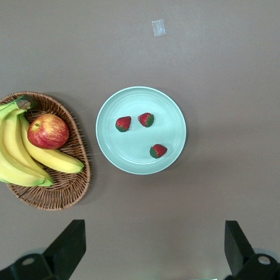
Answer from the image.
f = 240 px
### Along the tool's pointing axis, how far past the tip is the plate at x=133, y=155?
Approximately 38.5 cm

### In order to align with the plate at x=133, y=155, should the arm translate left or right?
Left

